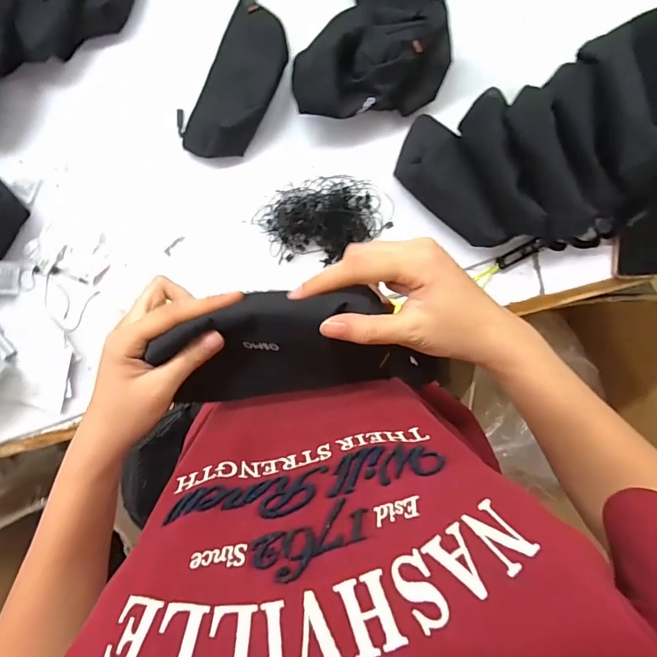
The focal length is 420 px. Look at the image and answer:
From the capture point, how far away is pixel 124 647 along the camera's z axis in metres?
0.17

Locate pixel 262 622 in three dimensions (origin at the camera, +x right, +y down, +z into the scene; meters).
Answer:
(-0.028, 0.122, 0.177)

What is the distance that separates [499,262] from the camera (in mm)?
576

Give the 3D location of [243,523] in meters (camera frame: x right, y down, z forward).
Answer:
(-0.043, 0.098, 0.214)

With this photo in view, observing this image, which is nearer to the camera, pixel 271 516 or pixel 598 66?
pixel 271 516

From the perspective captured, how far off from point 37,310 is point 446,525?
1.983 feet

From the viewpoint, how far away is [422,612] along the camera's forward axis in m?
0.17

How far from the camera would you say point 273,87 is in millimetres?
511

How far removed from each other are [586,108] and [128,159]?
22.19 inches

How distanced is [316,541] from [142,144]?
0.55 m

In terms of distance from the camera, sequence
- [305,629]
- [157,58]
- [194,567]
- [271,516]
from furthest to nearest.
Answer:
[157,58]
[271,516]
[194,567]
[305,629]

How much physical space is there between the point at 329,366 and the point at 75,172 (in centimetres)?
47.7

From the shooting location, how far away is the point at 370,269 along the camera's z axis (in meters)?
0.26

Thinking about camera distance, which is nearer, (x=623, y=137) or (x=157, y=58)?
(x=623, y=137)

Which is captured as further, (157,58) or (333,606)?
(157,58)

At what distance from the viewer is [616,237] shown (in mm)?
568

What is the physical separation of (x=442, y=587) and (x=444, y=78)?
567 mm

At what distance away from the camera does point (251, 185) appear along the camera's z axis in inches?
21.87

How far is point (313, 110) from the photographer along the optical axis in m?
0.50

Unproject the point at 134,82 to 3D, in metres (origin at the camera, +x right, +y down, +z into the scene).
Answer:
(-0.257, -0.326, 0.547)

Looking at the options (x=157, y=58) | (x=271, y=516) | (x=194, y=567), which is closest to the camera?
(x=194, y=567)

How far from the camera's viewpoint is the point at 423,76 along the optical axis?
0.52 meters

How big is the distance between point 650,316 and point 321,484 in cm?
108.7
